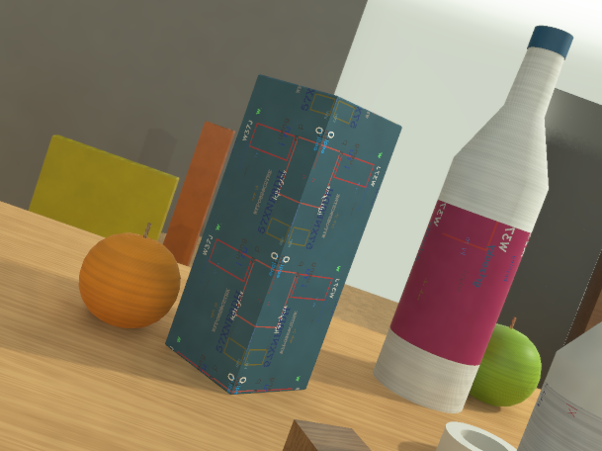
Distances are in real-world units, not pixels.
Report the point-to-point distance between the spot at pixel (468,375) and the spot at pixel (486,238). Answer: 107 millimeters
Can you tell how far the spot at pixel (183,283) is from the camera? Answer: 631 millimeters
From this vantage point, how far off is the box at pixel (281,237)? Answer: 408 millimeters
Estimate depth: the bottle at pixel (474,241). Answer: 516 millimeters
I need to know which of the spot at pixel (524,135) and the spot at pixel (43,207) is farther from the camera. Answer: the spot at pixel (43,207)
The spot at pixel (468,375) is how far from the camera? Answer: 536 millimeters
